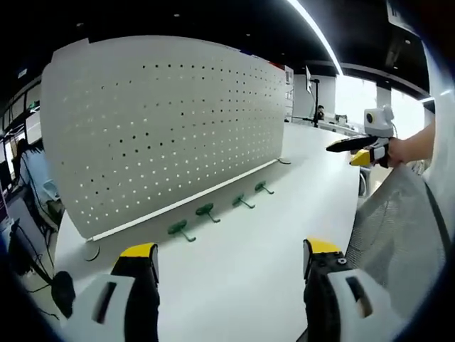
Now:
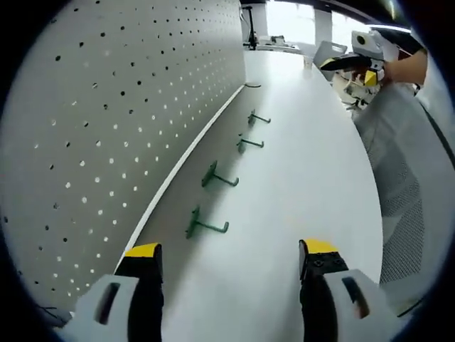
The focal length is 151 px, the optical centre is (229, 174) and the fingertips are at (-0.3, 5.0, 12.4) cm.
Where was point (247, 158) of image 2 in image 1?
[236, 211]
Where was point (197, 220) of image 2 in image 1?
[180, 229]
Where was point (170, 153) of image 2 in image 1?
[180, 191]
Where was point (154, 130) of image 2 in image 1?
[174, 172]
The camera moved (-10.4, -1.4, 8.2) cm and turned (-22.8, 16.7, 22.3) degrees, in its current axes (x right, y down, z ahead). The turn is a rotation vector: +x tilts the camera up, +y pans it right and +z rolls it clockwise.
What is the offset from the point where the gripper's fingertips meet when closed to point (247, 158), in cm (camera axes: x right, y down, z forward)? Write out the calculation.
In image 1: (236, 211)
Lens distortion: small
With the camera's turn undone = (236, 211) rotated by (22.8, -16.7, -22.3) degrees = (194, 155)
Disparity in x = 194 - 247 = -53 px
Pixels from centre = 194 - 229 = -35 px
Depth = (focal length * move right - pixels from centre * move ahead) / disparity = (151 * (-10.4) - (-35) * 8.2) / (-53) = (-1570.4 - (-287)) / (-53) = -1283.4 / (-53) = 24.2 cm
Right of the camera = (x - centre x) * depth / focal length = (247 - 229) * 24.2 / 151 = 2.9 cm
Down from the camera = (y - centre y) * depth / focal length = (158 - 174) * 24.2 / 151 = -2.6 cm
From the fingertips = (right, down, depth) - fingertips = (2.9, -2.6, 24.2) - (-0.3, 5.0, 12.4) = (3.2, -7.6, 11.8) cm
If I closed now, would that point be between the fingertips? no
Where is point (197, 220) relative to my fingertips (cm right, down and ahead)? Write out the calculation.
In image 1: (180, 229)
Lens distortion: small
With the camera's turn undone = (180, 229) rotated by (22.8, -16.7, -22.3) degrees = (148, 194)
Disparity in x = 148 - 197 = -49 px
Pixels from centre = 148 - 229 = -81 px
Depth = (focal length * move right - pixels from centre * move ahead) / disparity = (151 * (-10.4) - (-81) * 8.2) / (-49) = (-1570.4 - (-664.2)) / (-49) = -906.2 / (-49) = 18.5 cm
Right of the camera ≈ -4.2 cm
Down from the camera ≈ 6.0 cm
From the fingertips = (right, down, depth) - fingertips = (-4.2, 6.0, 18.5) - (-0.3, 5.0, 12.4) = (-3.9, 1.0, 6.1) cm
If I closed now, would that point be between the fingertips? no
